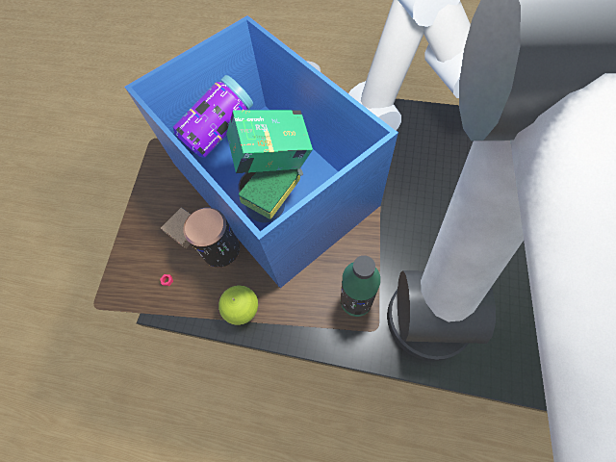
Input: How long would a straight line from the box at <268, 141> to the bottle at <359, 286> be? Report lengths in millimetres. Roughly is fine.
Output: Approximately 260 mm.
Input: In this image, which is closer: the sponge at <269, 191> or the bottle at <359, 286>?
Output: The bottle.
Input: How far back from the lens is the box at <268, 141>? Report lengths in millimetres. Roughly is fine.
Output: Approximately 568 mm.
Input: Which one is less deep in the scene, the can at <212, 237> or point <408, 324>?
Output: Point <408, 324>.
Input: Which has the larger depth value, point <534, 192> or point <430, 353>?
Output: Point <430, 353>.
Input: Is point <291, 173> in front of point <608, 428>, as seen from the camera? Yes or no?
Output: No.
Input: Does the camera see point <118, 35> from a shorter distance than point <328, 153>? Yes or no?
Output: No.
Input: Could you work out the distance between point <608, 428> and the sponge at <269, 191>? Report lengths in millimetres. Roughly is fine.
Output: Approximately 530 mm.
